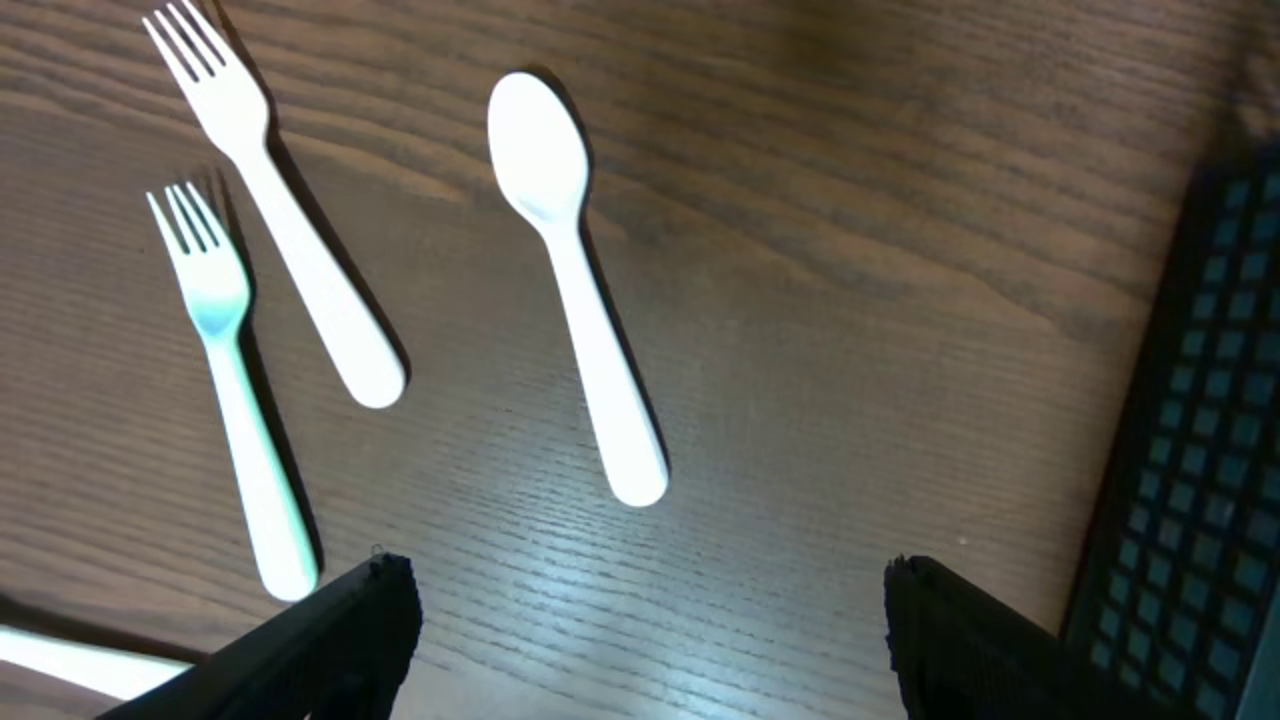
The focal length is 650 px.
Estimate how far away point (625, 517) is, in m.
0.25
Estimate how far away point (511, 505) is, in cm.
25.0
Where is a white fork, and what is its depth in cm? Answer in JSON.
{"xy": [211, 73], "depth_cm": 23.8}
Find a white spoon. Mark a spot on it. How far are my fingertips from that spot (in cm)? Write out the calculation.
Where the fingertips would meet: pixel (638, 591), depth ≈ 9.5 cm
White spoon: pixel (535, 141), depth ≈ 23.0 cm
Forward = object depth - fingertip depth = 23.0 - 9.5 = 13.5 cm
Right of the fingertips ≈ -3.8 cm
Down from the fingertips ≈ -11.2 cm
Straight-line distance = sqrt(forward^2 + right^2 + down^2) = sqrt(13.5^2 + (-3.8)^2 + (-11.2)^2) = 17.9 cm
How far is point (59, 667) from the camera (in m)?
0.26
